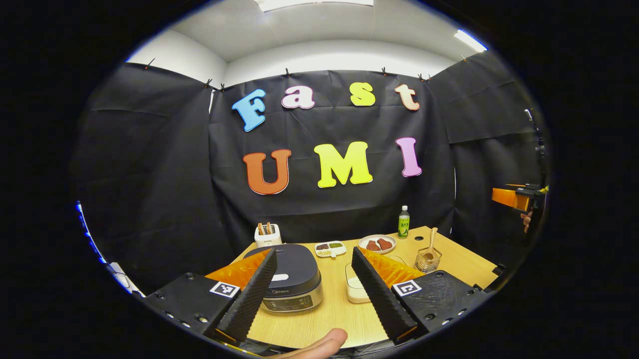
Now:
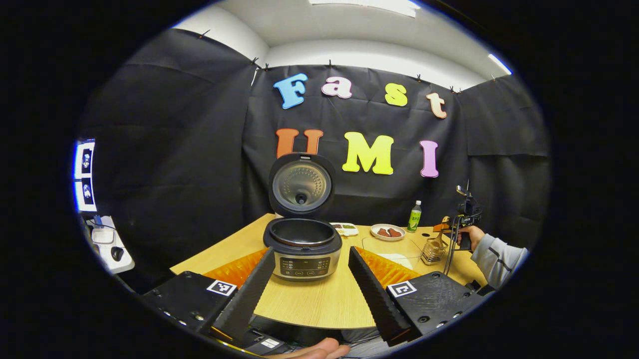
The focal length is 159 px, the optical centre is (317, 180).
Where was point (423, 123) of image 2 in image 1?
[395, 119]
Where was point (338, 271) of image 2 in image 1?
[326, 299]
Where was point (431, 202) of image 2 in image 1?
[419, 201]
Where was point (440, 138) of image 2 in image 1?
[417, 132]
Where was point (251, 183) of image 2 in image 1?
[231, 214]
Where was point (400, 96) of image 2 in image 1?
[367, 95]
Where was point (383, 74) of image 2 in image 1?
[345, 74]
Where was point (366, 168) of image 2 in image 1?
[343, 181]
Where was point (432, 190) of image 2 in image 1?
[418, 189]
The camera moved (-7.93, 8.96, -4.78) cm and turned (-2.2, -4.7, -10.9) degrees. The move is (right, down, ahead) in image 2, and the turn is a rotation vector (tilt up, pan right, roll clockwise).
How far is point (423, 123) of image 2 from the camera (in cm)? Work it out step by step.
Same point in image 1: (395, 119)
Lens distortion: too large to triangulate
Depth ≈ 88.0 cm
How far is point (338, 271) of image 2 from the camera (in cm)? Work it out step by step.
Same point in image 1: (326, 299)
Lens distortion: too large to triangulate
Depth ≈ 41.8 cm
